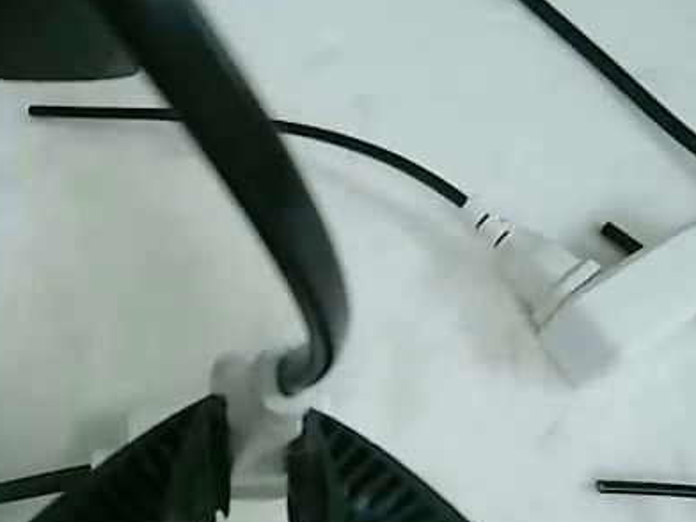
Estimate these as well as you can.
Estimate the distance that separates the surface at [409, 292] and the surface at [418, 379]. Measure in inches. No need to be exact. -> Approximately 1 in.
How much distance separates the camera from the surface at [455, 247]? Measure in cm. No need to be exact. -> Depth: 24 cm.
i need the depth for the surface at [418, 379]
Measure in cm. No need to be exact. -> Approximately 22 cm.
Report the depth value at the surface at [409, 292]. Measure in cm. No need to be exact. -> The camera is 23 cm from the surface at [409, 292].
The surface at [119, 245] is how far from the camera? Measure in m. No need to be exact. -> Maybe 0.22 m.
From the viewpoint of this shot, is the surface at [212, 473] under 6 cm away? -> no
